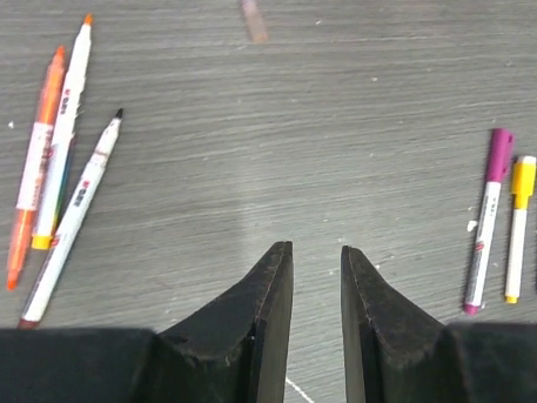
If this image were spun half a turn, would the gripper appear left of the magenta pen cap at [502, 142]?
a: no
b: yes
a
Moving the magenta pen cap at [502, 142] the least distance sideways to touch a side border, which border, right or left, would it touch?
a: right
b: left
a
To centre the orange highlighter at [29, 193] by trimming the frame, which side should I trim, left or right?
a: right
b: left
a
